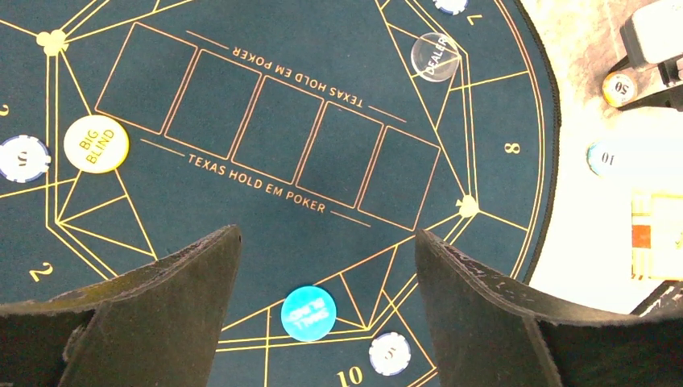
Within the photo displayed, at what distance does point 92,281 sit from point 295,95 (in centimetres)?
24.4

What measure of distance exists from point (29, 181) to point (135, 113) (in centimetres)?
10.4

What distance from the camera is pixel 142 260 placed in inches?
11.96

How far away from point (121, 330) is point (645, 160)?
0.510 m

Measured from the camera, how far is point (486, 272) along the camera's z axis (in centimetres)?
9.6

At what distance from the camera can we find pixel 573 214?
0.373 metres

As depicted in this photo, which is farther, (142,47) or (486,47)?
(486,47)

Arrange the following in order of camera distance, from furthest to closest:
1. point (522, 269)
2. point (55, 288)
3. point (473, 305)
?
1. point (522, 269)
2. point (55, 288)
3. point (473, 305)

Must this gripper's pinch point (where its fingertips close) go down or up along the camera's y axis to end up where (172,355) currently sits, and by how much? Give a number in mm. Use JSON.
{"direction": "down", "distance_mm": 24}

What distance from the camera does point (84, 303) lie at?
69 millimetres

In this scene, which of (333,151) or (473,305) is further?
(333,151)

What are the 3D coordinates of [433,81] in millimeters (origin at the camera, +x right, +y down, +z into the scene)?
(95, -116, 353)

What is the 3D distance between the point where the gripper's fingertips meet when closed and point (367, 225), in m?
0.189

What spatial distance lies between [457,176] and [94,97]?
34.6 cm

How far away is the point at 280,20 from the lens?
334 millimetres

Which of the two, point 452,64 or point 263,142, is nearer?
point 263,142

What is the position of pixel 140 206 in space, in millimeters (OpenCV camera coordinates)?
(-177, 10, 306)

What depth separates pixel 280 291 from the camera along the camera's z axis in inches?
12.59

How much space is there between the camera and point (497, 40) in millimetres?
366

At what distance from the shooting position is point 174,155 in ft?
1.026

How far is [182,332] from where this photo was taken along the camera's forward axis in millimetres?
95

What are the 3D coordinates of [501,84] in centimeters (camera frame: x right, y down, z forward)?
(16.9, -11.7, 36.4)

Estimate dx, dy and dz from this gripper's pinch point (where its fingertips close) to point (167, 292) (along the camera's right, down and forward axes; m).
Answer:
(-0.038, 0.007, -0.062)

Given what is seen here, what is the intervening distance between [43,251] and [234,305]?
0.546 feet

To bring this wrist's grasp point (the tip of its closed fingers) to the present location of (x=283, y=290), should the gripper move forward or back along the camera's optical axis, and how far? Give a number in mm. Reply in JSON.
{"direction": "forward", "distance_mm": 171}

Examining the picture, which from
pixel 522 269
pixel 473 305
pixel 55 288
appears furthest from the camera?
pixel 522 269

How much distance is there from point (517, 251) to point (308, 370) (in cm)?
23.8
